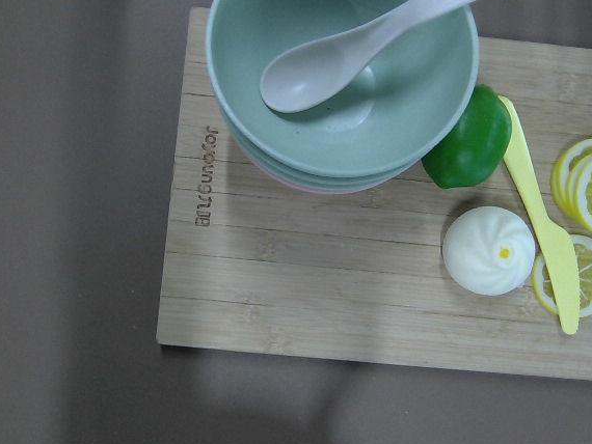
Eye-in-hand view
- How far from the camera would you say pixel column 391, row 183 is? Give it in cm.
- 33.9 cm.
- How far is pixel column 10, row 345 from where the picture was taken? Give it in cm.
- 34.6 cm.
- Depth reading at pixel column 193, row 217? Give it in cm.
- 33.5 cm.
